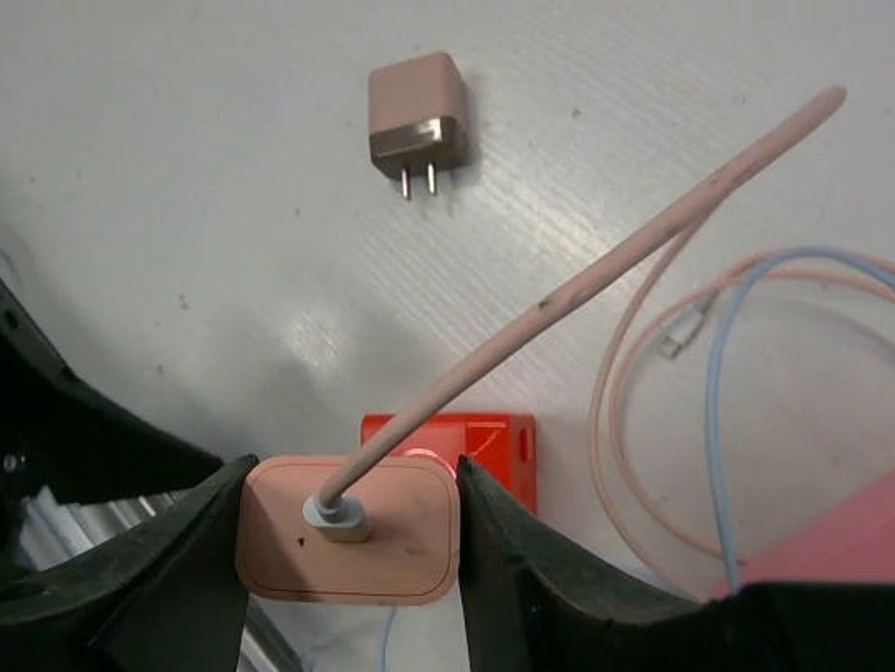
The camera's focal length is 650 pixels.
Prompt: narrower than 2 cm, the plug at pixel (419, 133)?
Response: No

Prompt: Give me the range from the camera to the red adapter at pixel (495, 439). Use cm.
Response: 23.9

